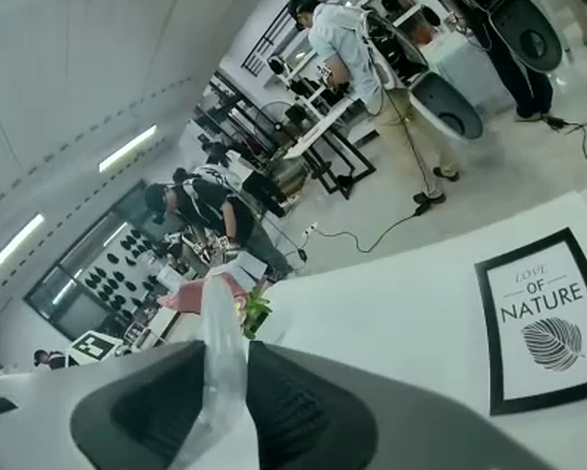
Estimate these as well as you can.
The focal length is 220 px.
Which is farther away in this picture, point (113, 102) or point (194, 131)? point (194, 131)
Estimate how far from the lens point (150, 109) is. (Unit: metres) No need to be exact. Leave out the unit. 2.9
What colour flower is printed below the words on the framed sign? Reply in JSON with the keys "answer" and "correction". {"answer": null, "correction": "The print below the words on the framed sign is a leaf, not a flower."}
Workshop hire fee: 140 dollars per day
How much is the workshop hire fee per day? 140 dollars per day
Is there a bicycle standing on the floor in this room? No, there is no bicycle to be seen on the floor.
Distance of the spot at (96, 345) from the lens, in metres? No need to be exact. Leave out the unit. 0.2
distance point (128, 328) and the spot at (96, 345)
(Unit: metres) No need to be exact. Leave out the unit. 4.2
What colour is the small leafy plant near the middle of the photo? The small leafy plant is green.
